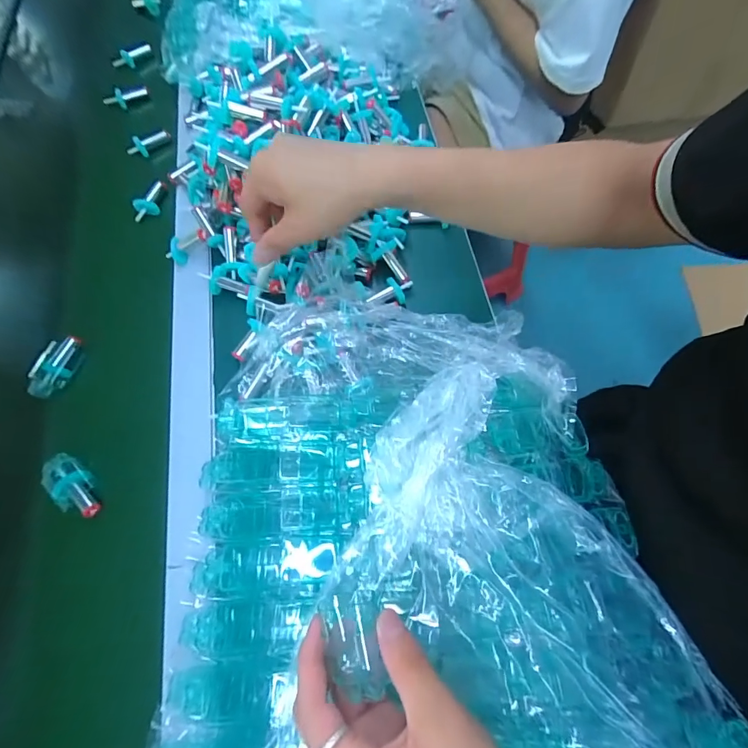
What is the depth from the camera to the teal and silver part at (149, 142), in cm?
55.4
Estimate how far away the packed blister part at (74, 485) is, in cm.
37.8
